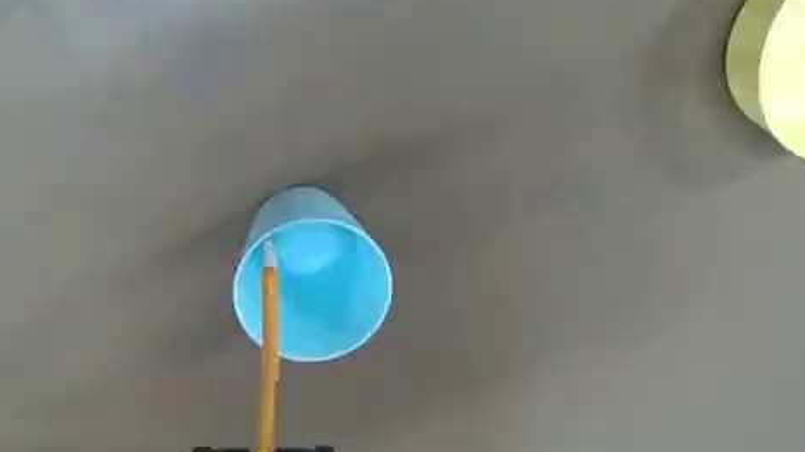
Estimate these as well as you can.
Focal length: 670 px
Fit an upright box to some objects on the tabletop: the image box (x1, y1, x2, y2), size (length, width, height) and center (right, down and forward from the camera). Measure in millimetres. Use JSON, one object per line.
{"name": "blue cup", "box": [234, 187, 393, 362], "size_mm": [76, 75, 76], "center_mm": [-53, 19, 357]}

